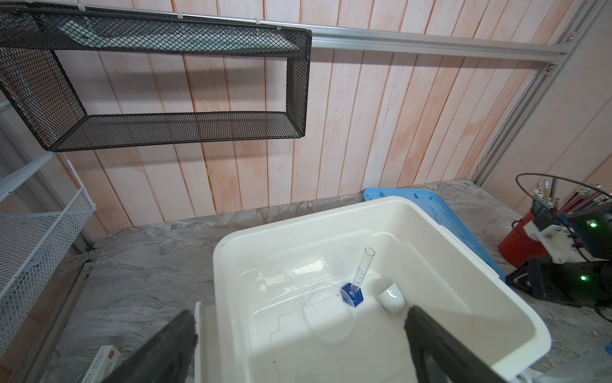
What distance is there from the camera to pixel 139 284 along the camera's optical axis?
1.344ft

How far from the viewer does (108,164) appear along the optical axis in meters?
0.424

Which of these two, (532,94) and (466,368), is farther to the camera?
(532,94)

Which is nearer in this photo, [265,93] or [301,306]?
[301,306]

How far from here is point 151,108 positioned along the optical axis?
39.4 cm

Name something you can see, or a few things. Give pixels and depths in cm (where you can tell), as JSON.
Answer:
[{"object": "clear petri dish", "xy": [329, 311]}, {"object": "blue-hexagon-based vessel", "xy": [355, 281], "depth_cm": 38.4}, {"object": "small white dish", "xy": [392, 297], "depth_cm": 38.5}]

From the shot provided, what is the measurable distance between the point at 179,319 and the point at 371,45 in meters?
0.477

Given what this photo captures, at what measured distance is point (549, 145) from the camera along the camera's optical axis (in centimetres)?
61.6

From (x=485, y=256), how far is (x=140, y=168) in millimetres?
794

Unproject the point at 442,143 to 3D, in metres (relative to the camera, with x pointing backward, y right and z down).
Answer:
(-0.665, 0.446, -0.157)

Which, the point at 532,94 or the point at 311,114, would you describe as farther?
the point at 532,94

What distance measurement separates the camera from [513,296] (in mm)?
248

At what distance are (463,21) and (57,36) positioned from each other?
69.3cm

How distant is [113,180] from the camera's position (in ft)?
1.453

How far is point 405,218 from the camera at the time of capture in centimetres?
37.3

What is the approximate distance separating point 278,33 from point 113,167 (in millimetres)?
406

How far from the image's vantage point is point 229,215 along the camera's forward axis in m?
0.559

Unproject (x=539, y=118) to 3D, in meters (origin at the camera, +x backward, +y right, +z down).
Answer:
(-0.623, 0.701, -0.215)
